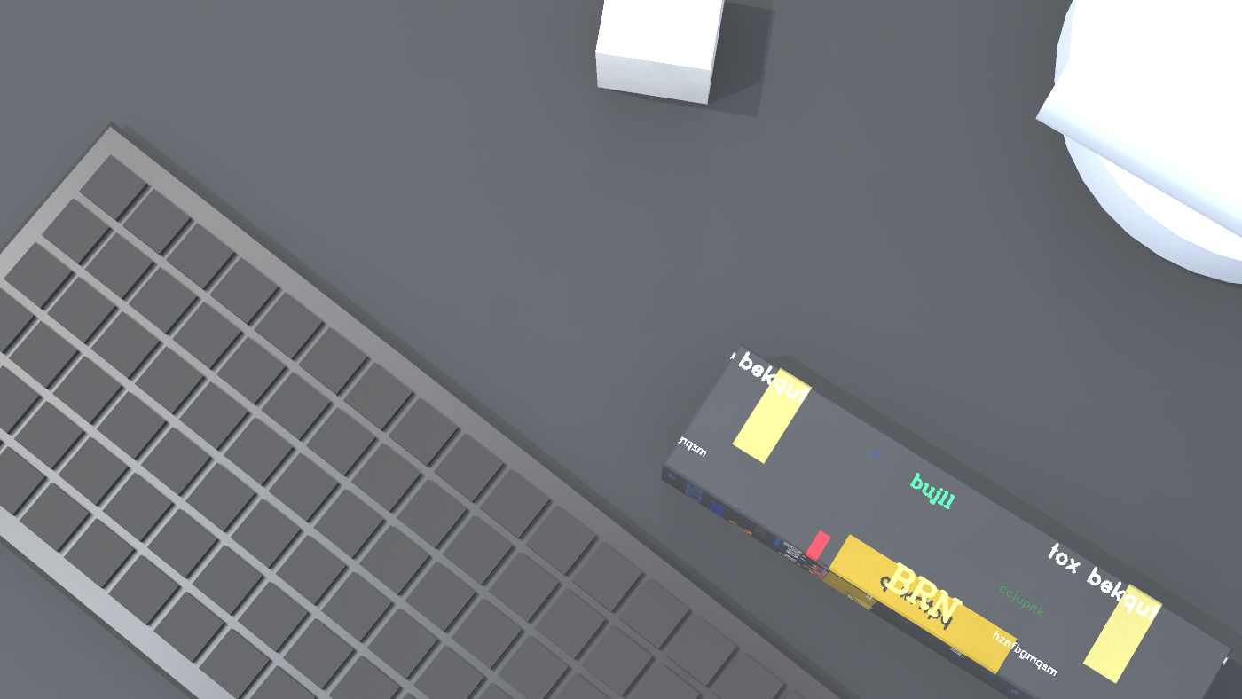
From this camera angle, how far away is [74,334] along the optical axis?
0.714m

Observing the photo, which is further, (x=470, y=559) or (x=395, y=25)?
(x=395, y=25)

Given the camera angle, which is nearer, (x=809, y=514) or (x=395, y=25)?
(x=809, y=514)

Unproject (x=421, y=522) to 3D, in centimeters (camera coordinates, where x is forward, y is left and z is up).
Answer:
(70.1, 6.4, -5.5)

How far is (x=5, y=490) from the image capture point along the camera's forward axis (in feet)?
2.311

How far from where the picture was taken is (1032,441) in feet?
2.367

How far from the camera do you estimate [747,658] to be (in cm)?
69.2

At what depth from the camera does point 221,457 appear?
70.9 centimetres

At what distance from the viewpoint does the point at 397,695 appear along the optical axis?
69.3 cm

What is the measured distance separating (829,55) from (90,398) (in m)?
0.273

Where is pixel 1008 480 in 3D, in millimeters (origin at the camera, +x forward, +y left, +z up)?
(719, -128, -43)

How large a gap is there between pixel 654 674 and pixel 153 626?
16.1cm

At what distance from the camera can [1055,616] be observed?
2.215ft

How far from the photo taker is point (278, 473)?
708 mm

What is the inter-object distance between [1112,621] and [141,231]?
337 mm

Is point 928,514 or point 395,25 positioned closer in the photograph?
point 928,514

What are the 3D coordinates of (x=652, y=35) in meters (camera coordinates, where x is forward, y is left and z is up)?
(0.711, -0.010, 0.102)

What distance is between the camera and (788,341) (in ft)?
2.391

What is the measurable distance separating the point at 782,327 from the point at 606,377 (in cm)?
6.1

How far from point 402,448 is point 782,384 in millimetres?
126

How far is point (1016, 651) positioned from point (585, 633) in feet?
0.442
